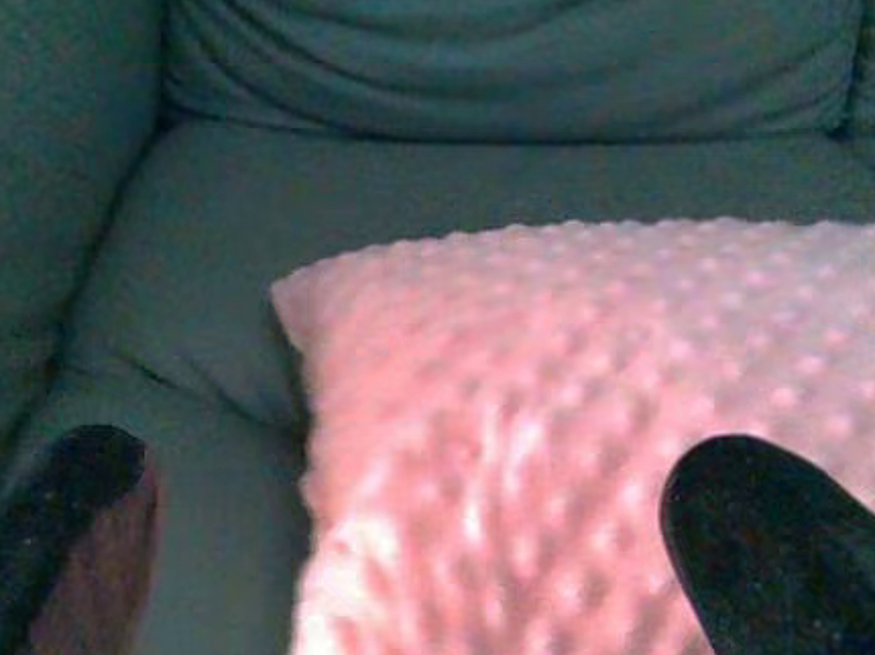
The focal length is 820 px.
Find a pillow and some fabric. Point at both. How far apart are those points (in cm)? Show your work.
Pillow: at (511, 381), depth ≈ 29.4 cm
Fabric: at (521, 35), depth ≈ 54.4 cm
Offset across the image ≈ 24.8 cm
Depth offset = 54.4 - 29.4 = 25.0 cm
Straight-line distance = √(offset across the image² + depth offset²) = √(24.8² + 25.0²) = 35.2 cm
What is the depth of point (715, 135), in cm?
59.6
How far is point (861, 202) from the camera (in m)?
0.553
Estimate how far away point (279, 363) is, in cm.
42.8
